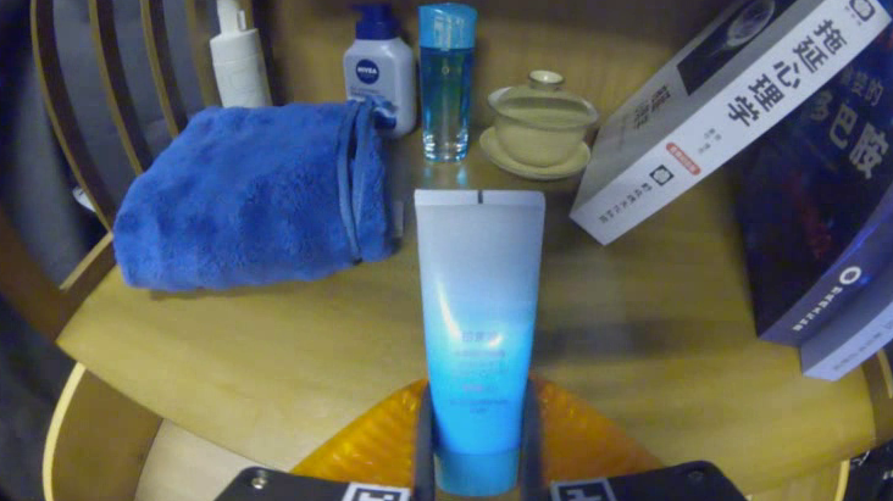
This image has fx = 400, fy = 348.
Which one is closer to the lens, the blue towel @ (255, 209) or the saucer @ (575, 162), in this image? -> The blue towel
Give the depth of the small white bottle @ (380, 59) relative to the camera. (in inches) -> 11.1 inches
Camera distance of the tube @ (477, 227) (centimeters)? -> 10.3 centimeters
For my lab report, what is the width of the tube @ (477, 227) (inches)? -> 1.2 inches
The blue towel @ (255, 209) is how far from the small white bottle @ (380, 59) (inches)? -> 7.2 inches
